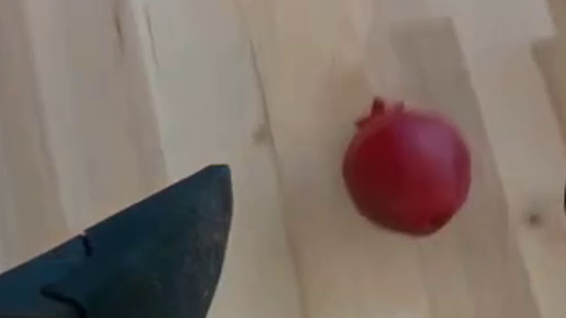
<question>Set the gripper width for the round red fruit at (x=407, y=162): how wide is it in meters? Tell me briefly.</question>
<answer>Probably around 0.047 m.</answer>
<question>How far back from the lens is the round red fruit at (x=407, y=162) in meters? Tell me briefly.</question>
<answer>It's roughly 0.188 m from the lens.</answer>
